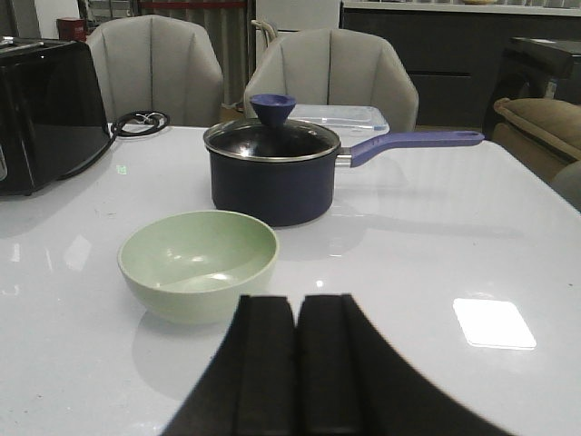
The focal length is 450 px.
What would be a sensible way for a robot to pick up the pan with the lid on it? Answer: Grip its long handle and keep it level
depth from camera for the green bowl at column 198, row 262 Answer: 47.2 centimetres
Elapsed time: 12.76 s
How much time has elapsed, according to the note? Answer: 12.76 s
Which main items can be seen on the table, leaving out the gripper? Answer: Bowl, lidded pot, black appliance with cord, clear container, white square
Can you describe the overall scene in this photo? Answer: A white table holds a pale green bowl, a dark blue lidded pot with a long handle, and a black appliance with a cord at the left. Light-coloured chairs stand behind the table, with cabinets farther back. The dark gripper reaches in from the bottom of the view.
